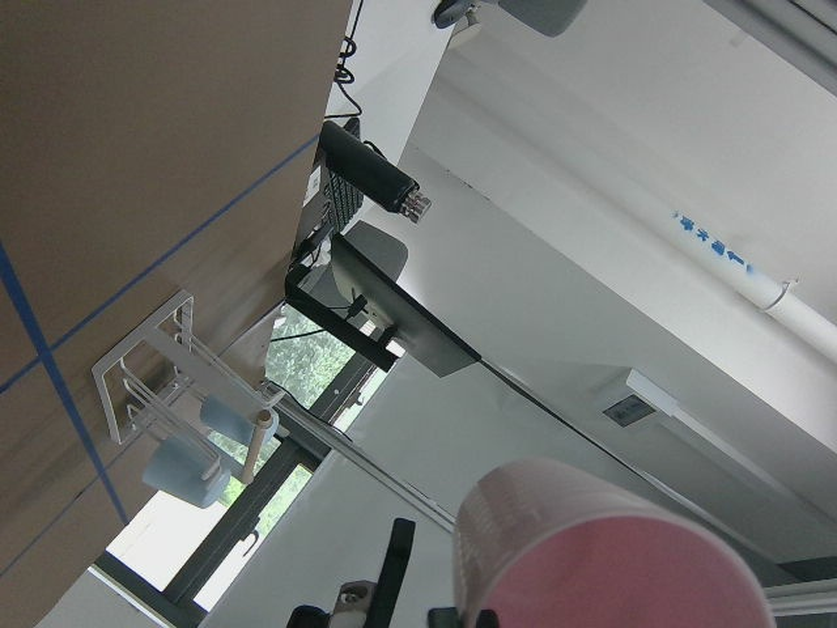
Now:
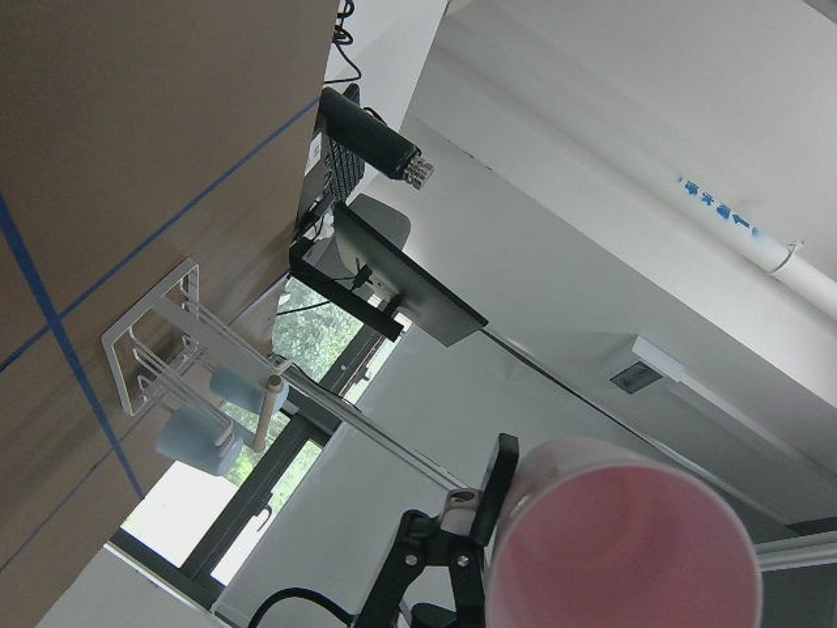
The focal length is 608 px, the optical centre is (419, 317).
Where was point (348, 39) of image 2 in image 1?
[349, 78]
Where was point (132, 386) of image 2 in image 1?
[121, 415]
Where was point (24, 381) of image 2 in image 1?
[11, 411]
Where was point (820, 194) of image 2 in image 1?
[814, 233]
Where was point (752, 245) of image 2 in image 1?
[746, 281]
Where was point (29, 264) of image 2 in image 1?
[22, 299]
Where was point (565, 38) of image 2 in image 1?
[565, 74]
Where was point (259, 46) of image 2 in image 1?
[261, 87]
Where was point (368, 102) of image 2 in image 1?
[368, 136]
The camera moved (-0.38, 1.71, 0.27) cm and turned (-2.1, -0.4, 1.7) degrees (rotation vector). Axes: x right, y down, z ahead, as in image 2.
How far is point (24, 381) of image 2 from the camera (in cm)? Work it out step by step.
Same point in image 1: (11, 411)
Lens distortion: small
Without the rotation = (11, 411) rotated by (2.1, 0.4, -1.7) degrees = (22, 400)
Shift in y = 400 - 381 = 19 px
Pixels from centre = 400 - 317 = 83 px
Depth = (focal length * move down - pixels from centre * move ahead) / shift = (608 * 1.71 - 83 * 0.27) / 19 = (1039.68 - 22.41) / 19 = 1017.27 / 19 = 53.5 cm
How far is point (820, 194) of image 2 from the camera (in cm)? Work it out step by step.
Same point in image 1: (814, 233)
Lens distortion: small
Without the rotation = (814, 233) rotated by (2.1, 0.4, -1.7) degrees = (819, 198)
Shift in y = 198 - 194 = 4 px, too small to triangulate
Depth ≈ 246.5 cm
